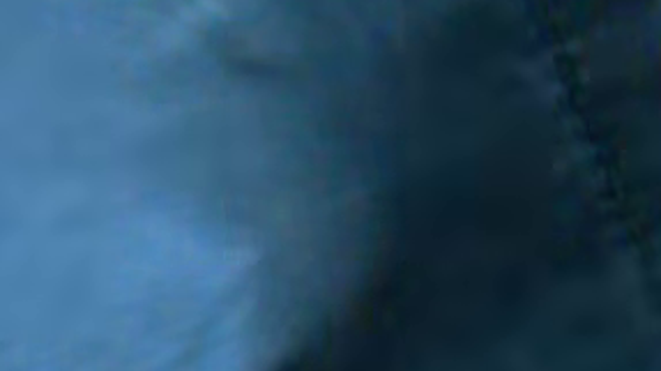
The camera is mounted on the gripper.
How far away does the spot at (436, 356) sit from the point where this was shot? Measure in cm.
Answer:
about 12.3 cm
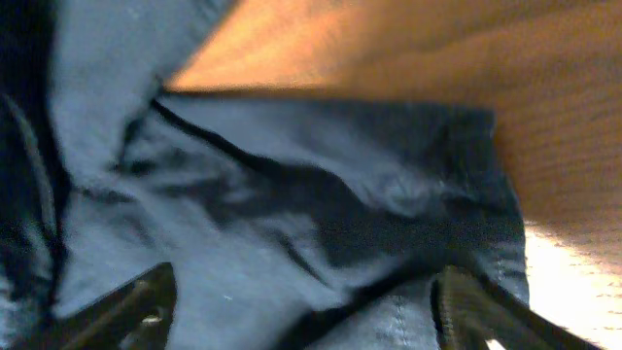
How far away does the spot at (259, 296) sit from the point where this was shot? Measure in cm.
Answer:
about 17.2 cm
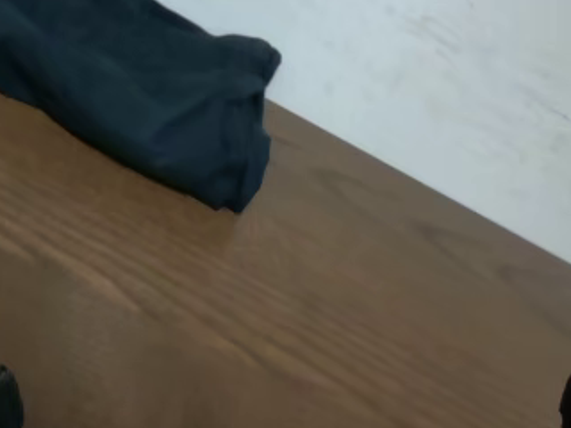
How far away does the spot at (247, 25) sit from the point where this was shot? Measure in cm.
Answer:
about 57.9 cm
